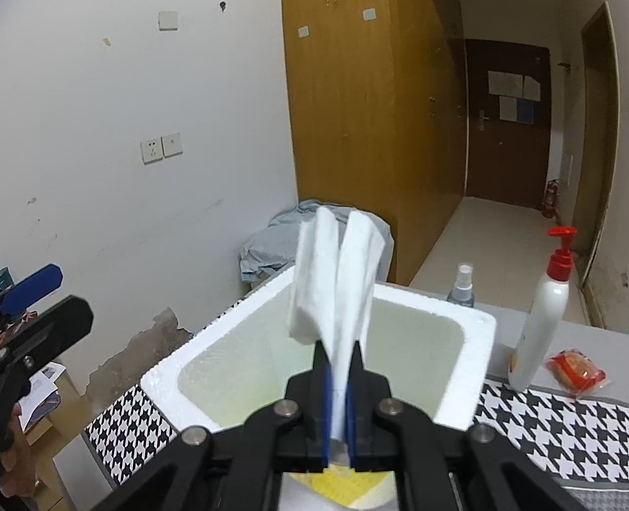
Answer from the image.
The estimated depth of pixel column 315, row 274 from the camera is 0.12 m.
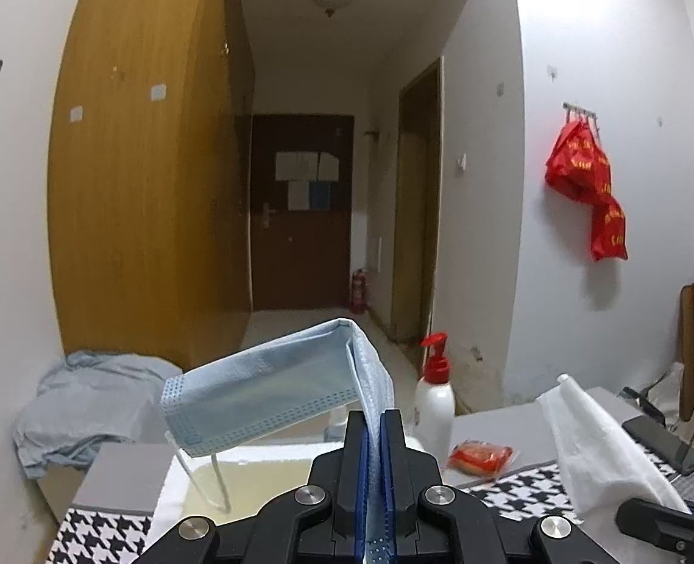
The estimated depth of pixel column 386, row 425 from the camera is 0.11 m.
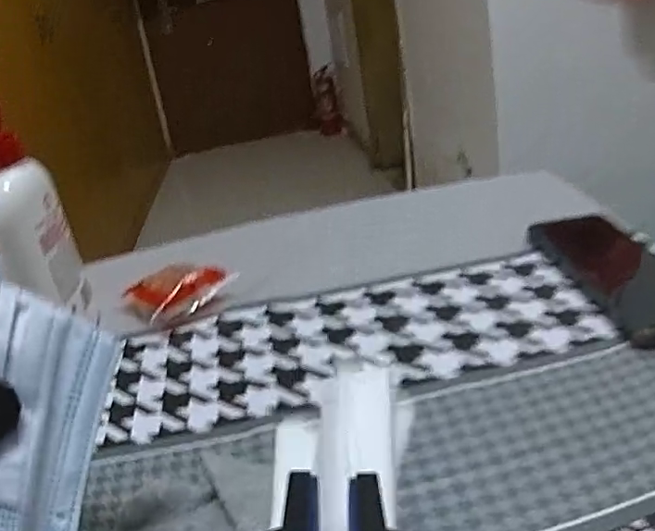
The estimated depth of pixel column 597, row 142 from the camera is 1.34 m.
